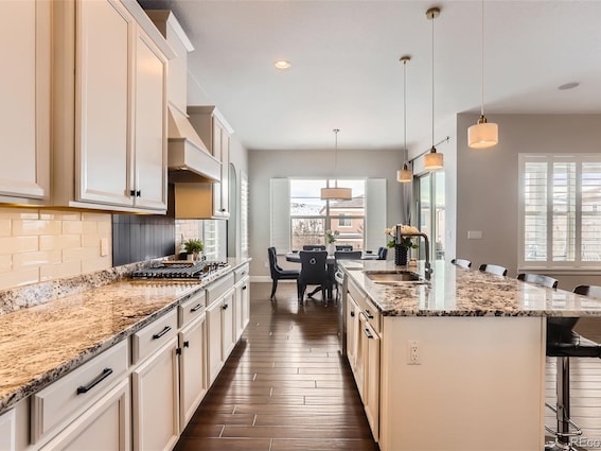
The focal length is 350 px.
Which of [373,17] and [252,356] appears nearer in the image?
[373,17]

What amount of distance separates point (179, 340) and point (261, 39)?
2.50 m

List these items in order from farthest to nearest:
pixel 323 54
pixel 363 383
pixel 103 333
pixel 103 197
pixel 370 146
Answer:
pixel 370 146 > pixel 323 54 > pixel 363 383 > pixel 103 197 > pixel 103 333

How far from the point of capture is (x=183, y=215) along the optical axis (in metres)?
3.20

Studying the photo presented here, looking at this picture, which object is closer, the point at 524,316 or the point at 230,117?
the point at 524,316

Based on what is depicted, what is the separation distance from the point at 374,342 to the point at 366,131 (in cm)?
483

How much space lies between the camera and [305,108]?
15.9 feet

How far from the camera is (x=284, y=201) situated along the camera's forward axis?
7.63m

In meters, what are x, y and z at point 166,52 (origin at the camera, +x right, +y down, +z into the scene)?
(-0.87, -1.13, 2.25)

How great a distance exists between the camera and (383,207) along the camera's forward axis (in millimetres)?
7588

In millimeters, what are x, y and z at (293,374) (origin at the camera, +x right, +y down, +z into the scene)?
(-63, 1271, 2957)

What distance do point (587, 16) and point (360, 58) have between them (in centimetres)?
178

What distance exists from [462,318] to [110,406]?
1.54 meters

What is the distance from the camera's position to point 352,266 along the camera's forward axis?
3313 mm

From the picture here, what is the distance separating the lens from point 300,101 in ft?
14.9

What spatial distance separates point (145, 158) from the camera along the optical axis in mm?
1985

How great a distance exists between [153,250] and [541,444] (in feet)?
9.15

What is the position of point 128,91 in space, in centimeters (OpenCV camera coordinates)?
(-91, -71, 182)

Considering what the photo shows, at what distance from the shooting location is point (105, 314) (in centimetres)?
149

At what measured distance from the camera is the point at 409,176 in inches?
186

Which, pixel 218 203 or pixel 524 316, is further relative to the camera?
pixel 218 203

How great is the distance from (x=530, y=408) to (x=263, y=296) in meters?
4.76

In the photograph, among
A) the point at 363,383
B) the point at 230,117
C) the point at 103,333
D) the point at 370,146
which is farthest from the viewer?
the point at 370,146
